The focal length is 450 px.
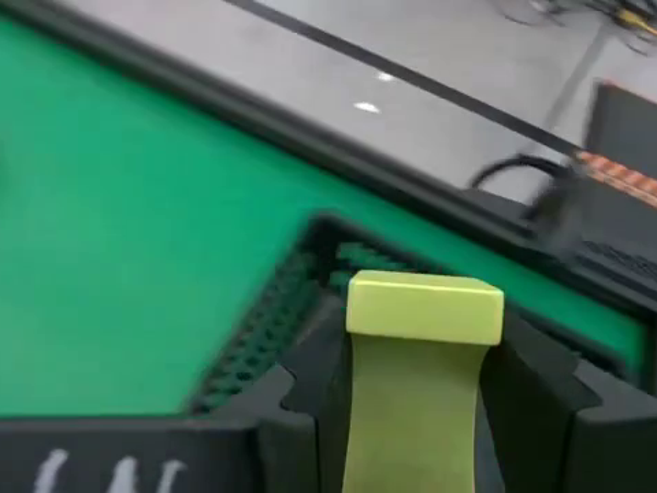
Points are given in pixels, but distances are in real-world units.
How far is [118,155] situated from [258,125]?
84mm

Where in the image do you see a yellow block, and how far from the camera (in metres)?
[420,308], 0.084 metres

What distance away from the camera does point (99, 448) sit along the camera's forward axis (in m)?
0.04

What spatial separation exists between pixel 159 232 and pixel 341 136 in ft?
0.40

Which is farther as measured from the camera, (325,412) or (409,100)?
(409,100)

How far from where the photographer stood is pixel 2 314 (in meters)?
0.22

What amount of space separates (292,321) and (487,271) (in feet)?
0.41

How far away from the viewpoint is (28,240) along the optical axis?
0.788 feet

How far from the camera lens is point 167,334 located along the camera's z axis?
8.84 inches

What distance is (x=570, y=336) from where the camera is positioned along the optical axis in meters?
0.20

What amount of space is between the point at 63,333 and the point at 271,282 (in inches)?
4.05

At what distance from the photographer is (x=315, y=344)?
0.269ft

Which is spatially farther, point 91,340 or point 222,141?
point 222,141

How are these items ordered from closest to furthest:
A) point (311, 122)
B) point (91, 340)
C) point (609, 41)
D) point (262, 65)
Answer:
point (91, 340), point (311, 122), point (262, 65), point (609, 41)

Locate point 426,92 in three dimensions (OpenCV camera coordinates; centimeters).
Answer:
(34.6, -54.1, 152.9)

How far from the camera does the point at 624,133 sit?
1529 millimetres

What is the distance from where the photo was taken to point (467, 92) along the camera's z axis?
158.1 centimetres

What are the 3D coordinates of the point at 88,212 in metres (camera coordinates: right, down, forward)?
(-0.130, -0.018, 0.251)
